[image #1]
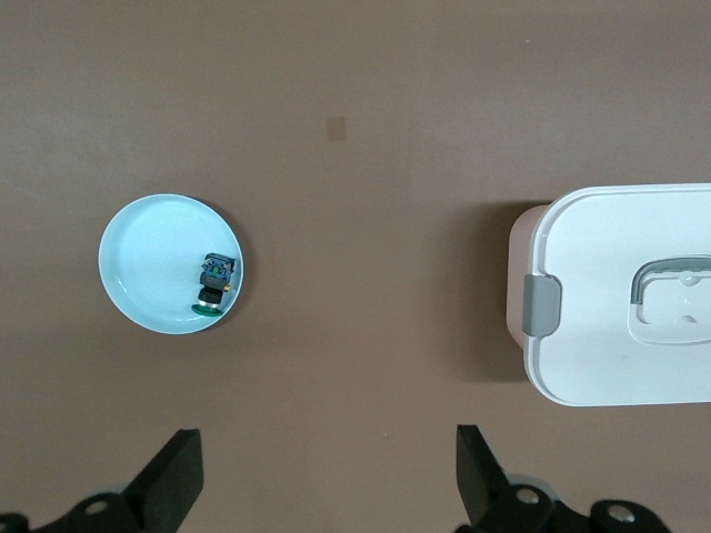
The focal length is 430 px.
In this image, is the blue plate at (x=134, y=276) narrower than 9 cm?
Nope.

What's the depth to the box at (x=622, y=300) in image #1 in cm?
About 44.9 cm.

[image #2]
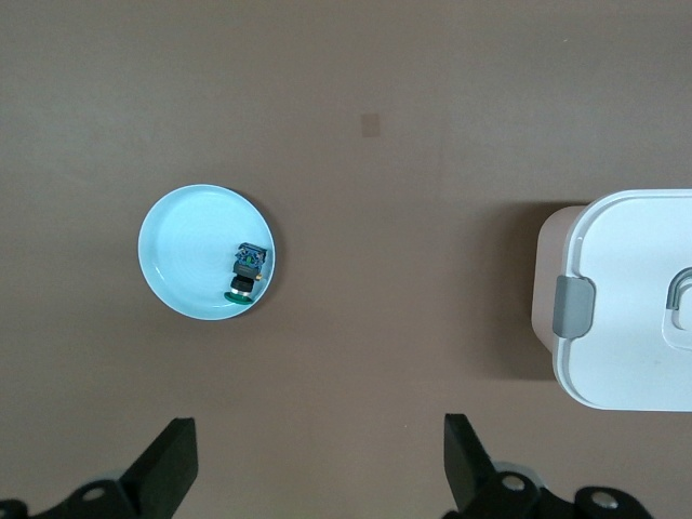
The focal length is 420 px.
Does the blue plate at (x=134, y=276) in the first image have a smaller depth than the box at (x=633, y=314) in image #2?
Nope.

